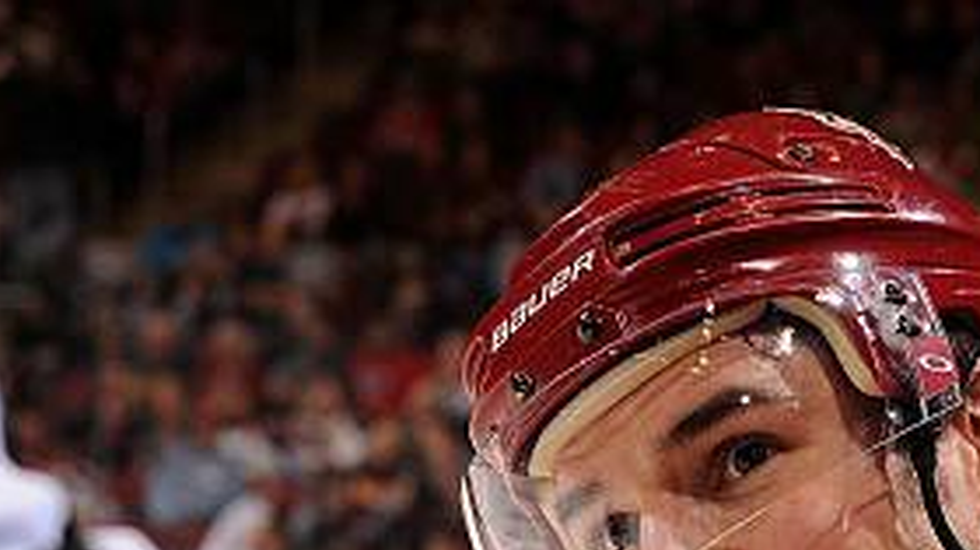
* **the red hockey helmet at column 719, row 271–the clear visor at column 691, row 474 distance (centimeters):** 8
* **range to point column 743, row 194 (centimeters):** 152
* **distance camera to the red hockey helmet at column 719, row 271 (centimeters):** 150
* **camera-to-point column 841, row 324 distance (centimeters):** 151
